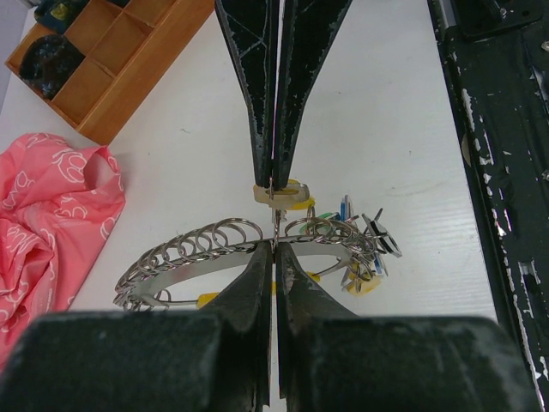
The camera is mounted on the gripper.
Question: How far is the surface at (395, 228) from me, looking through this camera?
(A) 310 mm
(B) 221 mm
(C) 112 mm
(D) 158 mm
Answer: (A)

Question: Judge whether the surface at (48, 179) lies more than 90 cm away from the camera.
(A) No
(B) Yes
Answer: (A)

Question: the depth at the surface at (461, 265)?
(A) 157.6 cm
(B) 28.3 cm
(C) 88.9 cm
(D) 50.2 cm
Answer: (B)

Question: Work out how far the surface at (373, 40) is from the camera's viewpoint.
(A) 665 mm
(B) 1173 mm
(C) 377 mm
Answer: (C)

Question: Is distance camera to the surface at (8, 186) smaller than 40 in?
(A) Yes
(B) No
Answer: (A)

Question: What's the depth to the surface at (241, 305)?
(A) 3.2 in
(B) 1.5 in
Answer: (A)

